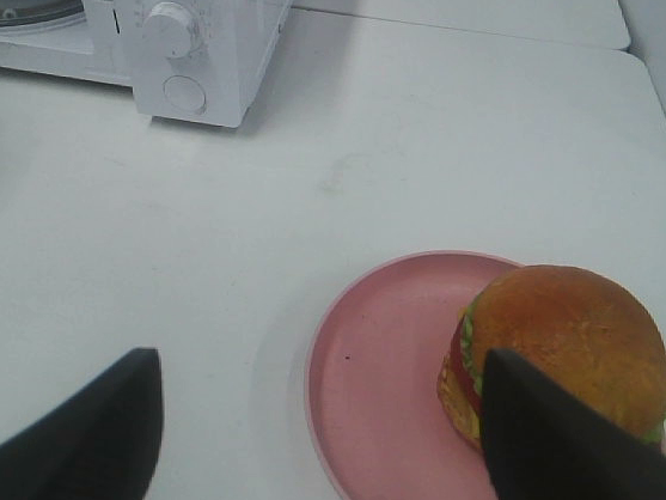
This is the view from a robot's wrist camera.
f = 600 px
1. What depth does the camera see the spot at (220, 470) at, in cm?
34.9 centimetres.
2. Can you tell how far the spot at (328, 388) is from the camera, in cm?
37.5 centimetres.
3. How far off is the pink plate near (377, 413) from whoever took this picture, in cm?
37.1 centimetres.
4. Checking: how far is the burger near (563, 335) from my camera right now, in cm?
30.7 centimetres.
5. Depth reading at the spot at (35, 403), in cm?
36.6 centimetres.
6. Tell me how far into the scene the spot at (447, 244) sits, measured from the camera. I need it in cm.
47.1 centimetres.
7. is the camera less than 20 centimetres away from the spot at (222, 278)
No.
